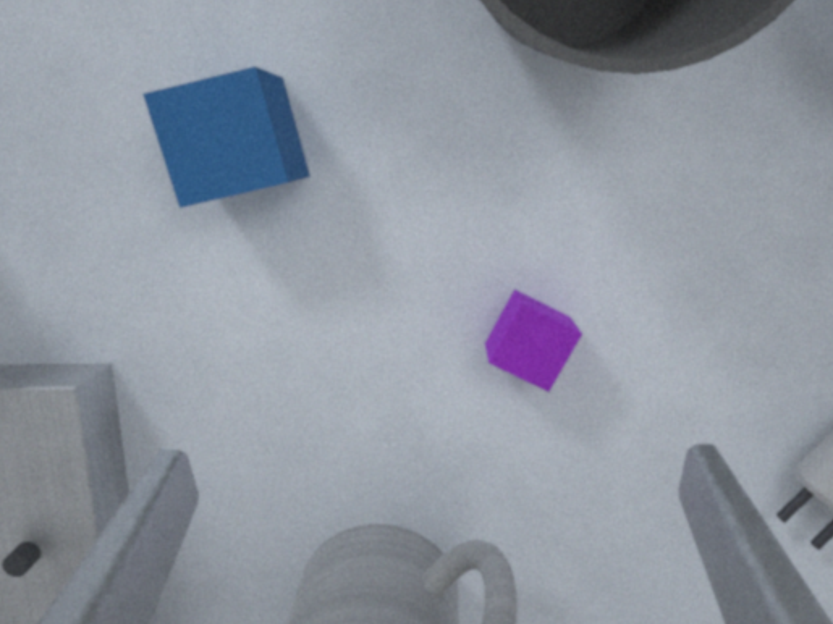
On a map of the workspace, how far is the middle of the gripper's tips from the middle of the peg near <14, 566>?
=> About 173 mm.
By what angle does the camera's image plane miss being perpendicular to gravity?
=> About 15°.
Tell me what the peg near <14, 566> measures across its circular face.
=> About 9 mm.
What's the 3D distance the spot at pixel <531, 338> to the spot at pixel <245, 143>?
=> About 110 mm.
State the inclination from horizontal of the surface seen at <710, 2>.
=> About 80°.
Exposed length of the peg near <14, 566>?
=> About 8 mm.
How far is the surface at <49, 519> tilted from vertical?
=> About 90°.
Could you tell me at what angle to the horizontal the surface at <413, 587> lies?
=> About 90°.
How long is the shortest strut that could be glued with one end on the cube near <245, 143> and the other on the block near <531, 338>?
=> About 84 mm.
